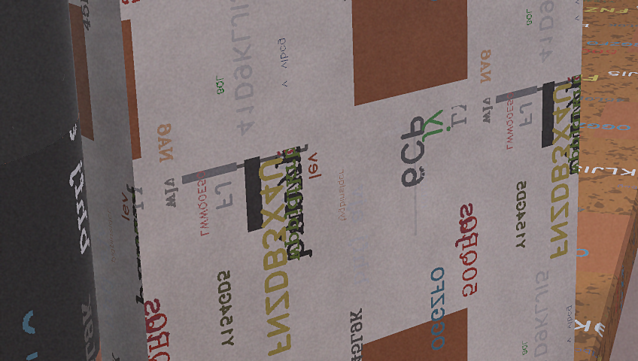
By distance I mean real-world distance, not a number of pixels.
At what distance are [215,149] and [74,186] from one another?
52 millimetres

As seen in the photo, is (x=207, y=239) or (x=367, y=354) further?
(x=367, y=354)

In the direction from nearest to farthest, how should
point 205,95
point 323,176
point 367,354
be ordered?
point 205,95 → point 323,176 → point 367,354

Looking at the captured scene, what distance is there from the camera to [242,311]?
1.320ft

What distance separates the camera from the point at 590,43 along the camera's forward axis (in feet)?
3.333

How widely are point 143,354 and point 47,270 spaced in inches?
2.55

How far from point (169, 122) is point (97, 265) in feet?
0.171

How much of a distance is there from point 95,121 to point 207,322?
0.062 meters

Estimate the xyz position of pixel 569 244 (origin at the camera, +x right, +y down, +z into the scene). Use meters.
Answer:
(0.081, 0.021, 0.475)

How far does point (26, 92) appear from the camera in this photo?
1.043 ft

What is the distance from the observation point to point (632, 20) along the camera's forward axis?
42.28 inches

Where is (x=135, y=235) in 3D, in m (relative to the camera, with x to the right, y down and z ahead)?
(-0.047, 0.014, 0.378)

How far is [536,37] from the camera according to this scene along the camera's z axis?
44.2 cm

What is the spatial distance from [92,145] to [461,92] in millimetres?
111

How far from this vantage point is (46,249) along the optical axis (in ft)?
1.085

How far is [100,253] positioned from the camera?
15.65 inches

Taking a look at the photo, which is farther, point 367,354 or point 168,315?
point 367,354

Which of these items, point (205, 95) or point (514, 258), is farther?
point (514, 258)

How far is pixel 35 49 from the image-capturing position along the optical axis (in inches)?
12.55

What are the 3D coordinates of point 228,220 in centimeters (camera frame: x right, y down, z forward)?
(-2.4, 1.1, 39.2)

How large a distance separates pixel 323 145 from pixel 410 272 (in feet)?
0.181

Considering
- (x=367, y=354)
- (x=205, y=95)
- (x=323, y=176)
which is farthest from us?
(x=367, y=354)

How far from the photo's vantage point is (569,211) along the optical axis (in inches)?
18.54
